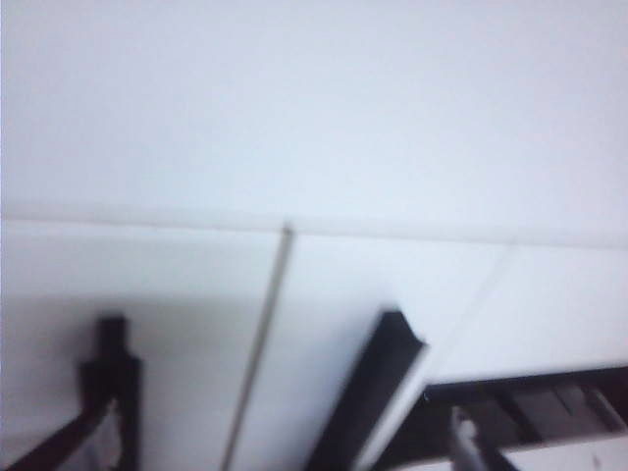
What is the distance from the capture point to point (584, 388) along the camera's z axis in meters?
0.21

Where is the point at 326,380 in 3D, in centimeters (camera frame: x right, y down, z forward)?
(0.1, 4.6, 14.3)

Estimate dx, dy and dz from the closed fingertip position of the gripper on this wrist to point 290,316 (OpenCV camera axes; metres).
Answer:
(0.001, -0.017, 0.023)

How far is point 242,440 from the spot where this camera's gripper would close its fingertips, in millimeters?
68

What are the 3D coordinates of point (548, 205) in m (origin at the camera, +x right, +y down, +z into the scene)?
(0.059, -0.008, 0.117)

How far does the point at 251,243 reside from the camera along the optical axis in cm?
9.9

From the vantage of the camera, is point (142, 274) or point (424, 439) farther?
point (424, 439)

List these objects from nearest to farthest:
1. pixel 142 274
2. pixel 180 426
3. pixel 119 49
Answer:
pixel 119 49 < pixel 142 274 < pixel 180 426

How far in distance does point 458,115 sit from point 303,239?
4.3cm

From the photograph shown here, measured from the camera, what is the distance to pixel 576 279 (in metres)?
0.14

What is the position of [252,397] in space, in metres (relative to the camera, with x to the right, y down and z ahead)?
(-0.022, 0.050, 0.138)

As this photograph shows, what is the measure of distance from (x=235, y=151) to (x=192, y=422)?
0.309ft

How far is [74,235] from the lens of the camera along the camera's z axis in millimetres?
85

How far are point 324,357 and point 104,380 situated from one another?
61 millimetres

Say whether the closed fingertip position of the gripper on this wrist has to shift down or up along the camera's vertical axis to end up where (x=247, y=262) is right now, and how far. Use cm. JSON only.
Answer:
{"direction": "up", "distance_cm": 3.2}

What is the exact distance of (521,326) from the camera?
0.15m

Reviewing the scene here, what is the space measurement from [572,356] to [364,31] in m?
0.17

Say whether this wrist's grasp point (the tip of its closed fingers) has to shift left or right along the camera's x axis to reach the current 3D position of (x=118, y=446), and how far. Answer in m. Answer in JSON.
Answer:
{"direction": "left", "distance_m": 0.034}

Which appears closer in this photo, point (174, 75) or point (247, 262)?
point (174, 75)

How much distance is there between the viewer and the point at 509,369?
0.17 metres

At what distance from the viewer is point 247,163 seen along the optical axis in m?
0.09

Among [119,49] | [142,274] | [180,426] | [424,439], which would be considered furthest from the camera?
[424,439]

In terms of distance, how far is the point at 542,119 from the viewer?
3.86 inches

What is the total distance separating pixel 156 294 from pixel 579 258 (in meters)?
0.12

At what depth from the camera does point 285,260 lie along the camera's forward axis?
0.10 m

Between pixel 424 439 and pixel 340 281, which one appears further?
pixel 424 439

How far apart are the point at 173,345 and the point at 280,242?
4.0 centimetres
